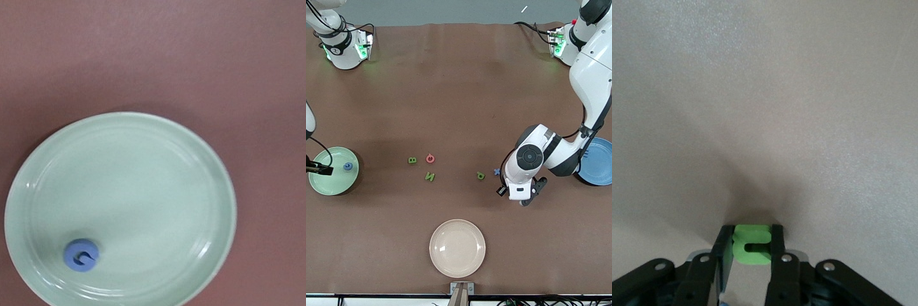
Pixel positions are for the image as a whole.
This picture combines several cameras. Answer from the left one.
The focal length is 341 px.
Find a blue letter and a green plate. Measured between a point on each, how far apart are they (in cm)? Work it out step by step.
Blue letter: at (81, 254), depth ≈ 31.4 cm
Green plate: at (130, 187), depth ≈ 30.0 cm
Difference across the image ≈ 7.7 cm
Depth difference = 31.4 − 30.0 = 1.4 cm
Distance = √(difference across the image² + depth difference²) = √(7.7² + 1.4²) = 7.8 cm
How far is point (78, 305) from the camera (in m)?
0.32
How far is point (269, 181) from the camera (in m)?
0.32
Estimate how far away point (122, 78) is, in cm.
27.1
